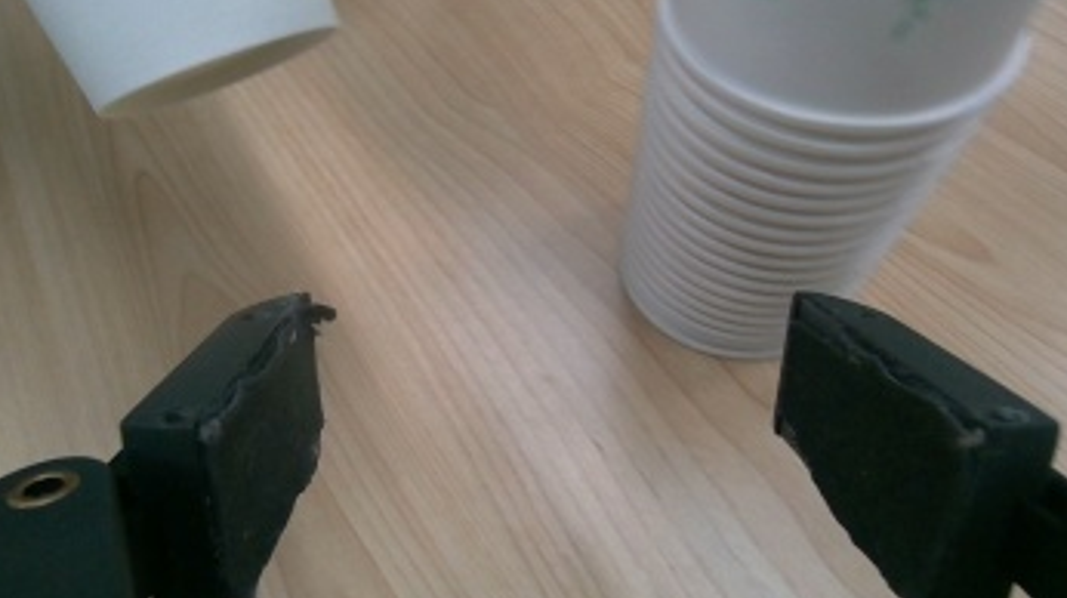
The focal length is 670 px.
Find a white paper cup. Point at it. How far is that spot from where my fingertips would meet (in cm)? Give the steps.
Where the fingertips would meet: at (548, 337), depth ≈ 11.2 cm
White paper cup: at (177, 10), depth ≈ 11.6 cm
Forward = object depth − fingertip depth = 11.6 − 11.2 = 0.4 cm
Right of the fingertips ≈ -6.4 cm
Down from the fingertips ≈ -5.7 cm
Total distance = √(forward² + right² + down²) = √(0.4² + (-6.4)² + (-5.7)²) = 8.6 cm
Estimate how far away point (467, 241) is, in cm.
23.3
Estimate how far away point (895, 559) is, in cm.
7.5
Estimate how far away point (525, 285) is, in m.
0.222
